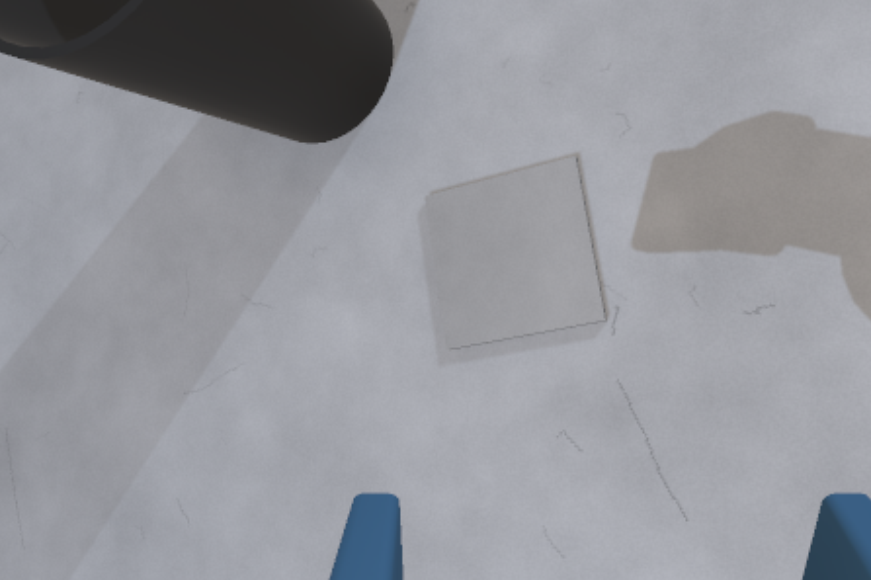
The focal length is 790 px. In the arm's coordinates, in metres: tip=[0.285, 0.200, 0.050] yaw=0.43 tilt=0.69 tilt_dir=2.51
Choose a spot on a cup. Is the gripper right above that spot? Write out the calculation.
Cup: at (211, 0)
Going straight down, the gripper lands at: (678, 479)
Gap right in the image ≈ -0.091 m
Gap up in the image ≈ 0.118 m
Image right, in the arm's axes = (cos(yaw), sin(yaw)) = (cos(0.43), sin(0.43)) = (0.909, 0.417)
Image up, in the arm's axes = (-sin(yaw), cos(yaw)) = (-0.417, 0.909)
Move = gap right × image right + gap up × image up = -0.091 × (0.909, 0.417) + 0.118 × (-0.417, 0.909) = (-0.132, 0.069) m
Target = tip + move = (0.285, 0.200) + (-0.132, 0.069) = (0.153, 0.269) m
Length of the move = √((-0.132)² + 0.069²) = 0.149 m
Lined up (within 0.02 m)? 0.149 ≥ 0.02, so no
